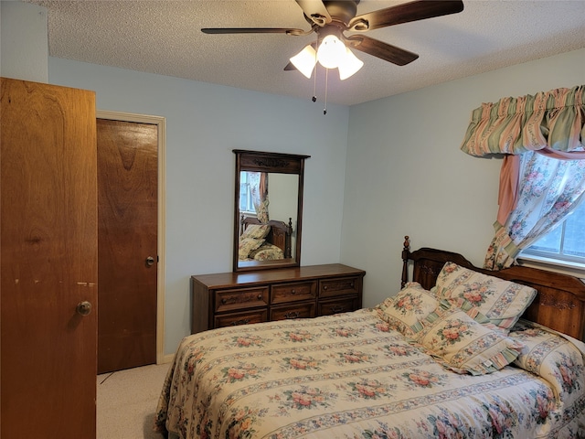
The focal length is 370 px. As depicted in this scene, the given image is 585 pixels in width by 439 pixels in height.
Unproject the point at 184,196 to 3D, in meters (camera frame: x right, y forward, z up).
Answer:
(-0.96, 3.31, 0.21)

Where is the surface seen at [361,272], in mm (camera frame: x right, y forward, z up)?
(704, 3812, -536)

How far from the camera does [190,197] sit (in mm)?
3336

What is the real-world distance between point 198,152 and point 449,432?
275cm

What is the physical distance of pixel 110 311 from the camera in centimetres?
310

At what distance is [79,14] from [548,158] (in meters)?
2.92

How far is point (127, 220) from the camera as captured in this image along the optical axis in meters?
3.11

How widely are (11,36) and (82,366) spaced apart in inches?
66.2

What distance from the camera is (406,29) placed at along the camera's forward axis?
2074 millimetres

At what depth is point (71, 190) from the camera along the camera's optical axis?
71.3 inches

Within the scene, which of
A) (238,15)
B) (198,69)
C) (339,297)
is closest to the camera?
(238,15)

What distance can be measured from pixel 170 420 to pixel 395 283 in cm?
222

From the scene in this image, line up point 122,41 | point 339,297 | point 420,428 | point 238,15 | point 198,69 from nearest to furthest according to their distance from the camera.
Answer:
point 420,428, point 238,15, point 122,41, point 198,69, point 339,297

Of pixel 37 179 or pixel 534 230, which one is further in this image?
pixel 534 230

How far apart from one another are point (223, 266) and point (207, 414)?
1837mm

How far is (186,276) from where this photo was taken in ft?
11.1

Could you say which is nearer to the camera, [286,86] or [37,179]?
[37,179]

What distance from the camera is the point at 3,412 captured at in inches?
66.6

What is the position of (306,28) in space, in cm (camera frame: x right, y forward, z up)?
(8, 215, 110)

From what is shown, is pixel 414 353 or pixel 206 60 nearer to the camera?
pixel 414 353

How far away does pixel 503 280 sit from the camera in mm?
2488

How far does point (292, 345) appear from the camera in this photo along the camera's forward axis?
2.25 metres

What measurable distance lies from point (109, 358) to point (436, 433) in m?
2.68
